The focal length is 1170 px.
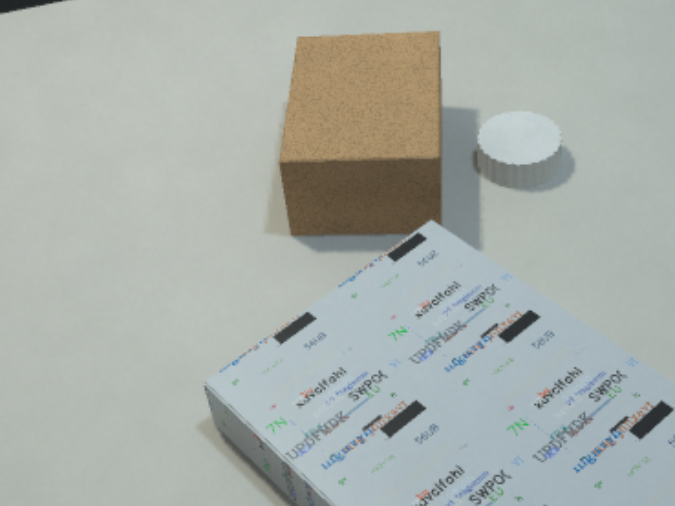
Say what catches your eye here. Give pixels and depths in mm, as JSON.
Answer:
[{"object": "book", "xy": [505, 464], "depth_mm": 440}, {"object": "box", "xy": [364, 134], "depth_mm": 547}, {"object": "cap", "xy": [518, 148], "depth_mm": 581}]

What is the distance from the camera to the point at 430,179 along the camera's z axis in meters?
0.542

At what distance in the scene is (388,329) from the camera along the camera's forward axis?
19.32 inches

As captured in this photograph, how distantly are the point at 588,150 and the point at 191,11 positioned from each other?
268mm

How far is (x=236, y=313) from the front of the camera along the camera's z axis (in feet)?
1.781

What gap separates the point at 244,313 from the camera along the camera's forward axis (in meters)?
0.542

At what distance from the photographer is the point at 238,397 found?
1.550 ft

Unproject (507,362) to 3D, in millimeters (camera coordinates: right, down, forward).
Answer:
(68, 44, 474)

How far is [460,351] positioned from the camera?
47.9cm

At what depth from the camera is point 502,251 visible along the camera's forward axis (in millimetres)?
556

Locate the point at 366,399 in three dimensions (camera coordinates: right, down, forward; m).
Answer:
(0.012, 0.058, 0.467)

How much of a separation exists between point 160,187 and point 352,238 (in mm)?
111

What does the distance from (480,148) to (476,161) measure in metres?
0.017

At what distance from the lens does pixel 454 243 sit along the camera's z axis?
0.522 metres
